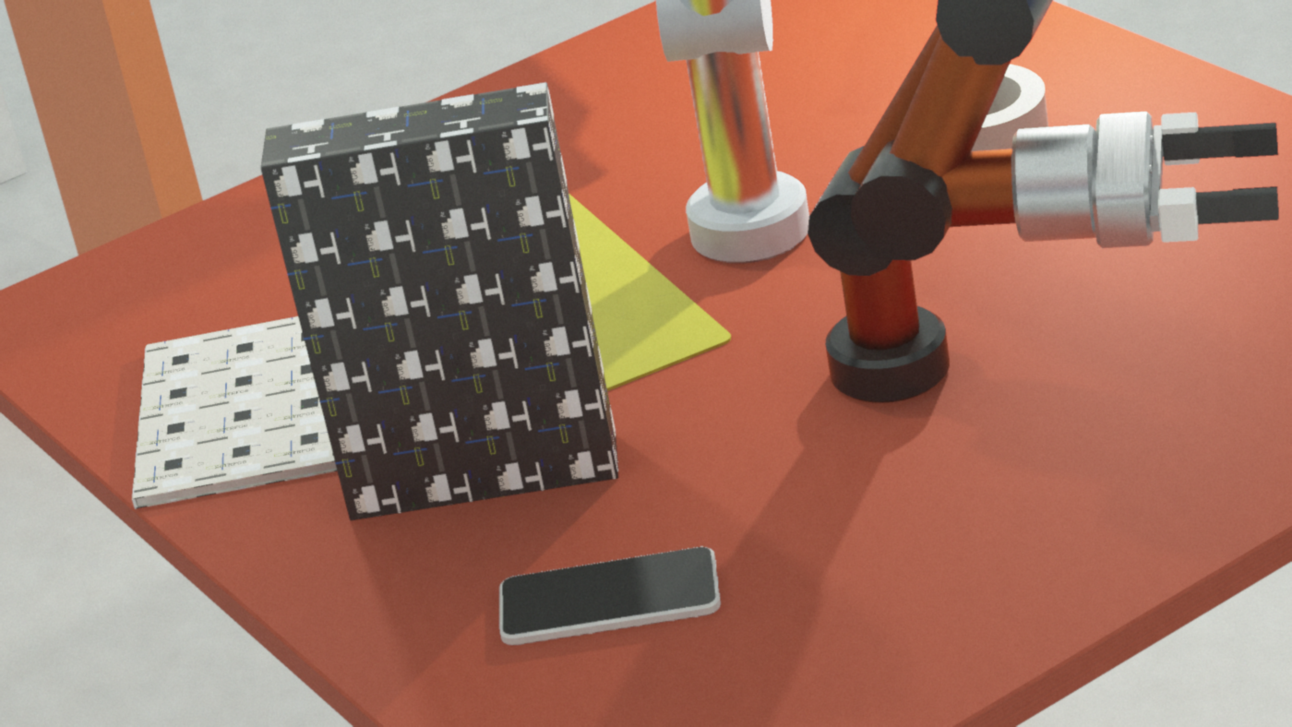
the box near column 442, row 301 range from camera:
2.1m.
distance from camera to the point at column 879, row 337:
2.2m.
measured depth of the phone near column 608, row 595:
2.0m.
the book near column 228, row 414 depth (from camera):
2.3m.
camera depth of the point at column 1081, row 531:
2.0m.
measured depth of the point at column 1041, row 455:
2.1m.
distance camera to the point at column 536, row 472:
2.1m.
